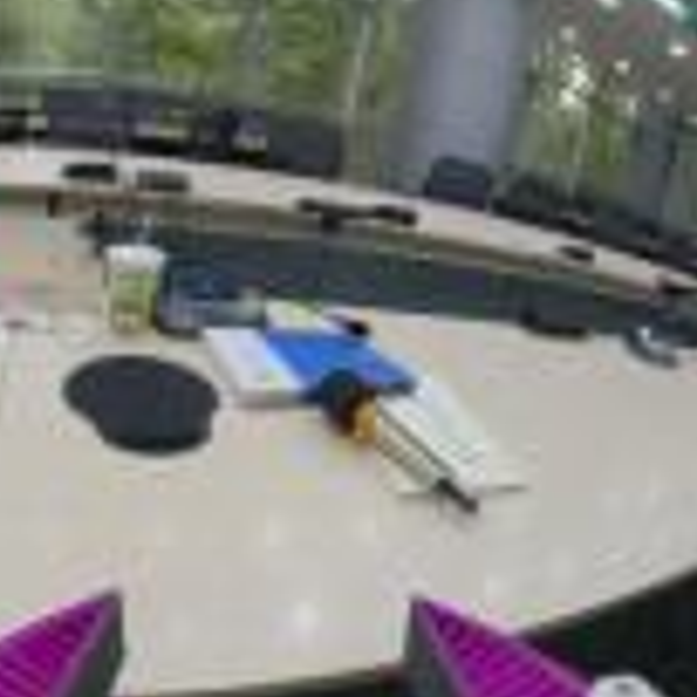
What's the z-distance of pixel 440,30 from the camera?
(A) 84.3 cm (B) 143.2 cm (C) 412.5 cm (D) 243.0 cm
C
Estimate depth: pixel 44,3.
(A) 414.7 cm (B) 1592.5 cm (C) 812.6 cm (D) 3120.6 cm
A
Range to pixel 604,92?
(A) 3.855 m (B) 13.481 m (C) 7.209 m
C
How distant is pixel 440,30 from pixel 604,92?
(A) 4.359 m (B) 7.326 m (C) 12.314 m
A
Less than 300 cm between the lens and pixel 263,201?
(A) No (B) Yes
B
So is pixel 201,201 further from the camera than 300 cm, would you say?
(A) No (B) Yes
A
